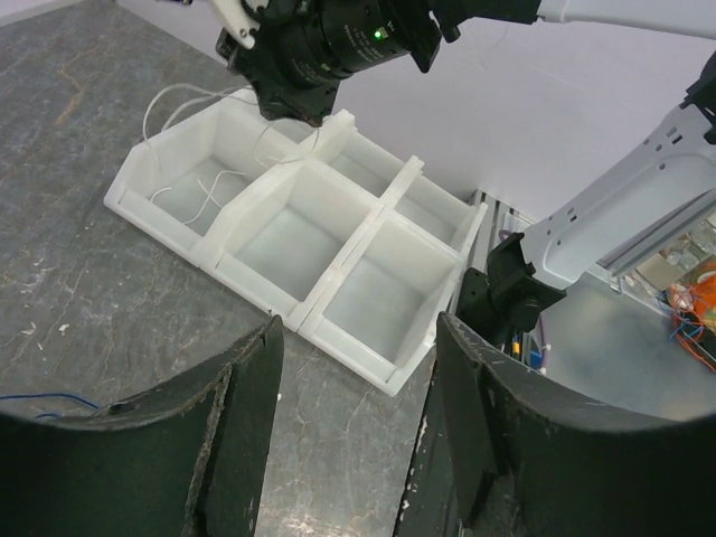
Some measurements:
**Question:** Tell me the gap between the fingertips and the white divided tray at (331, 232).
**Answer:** 43.8 centimetres

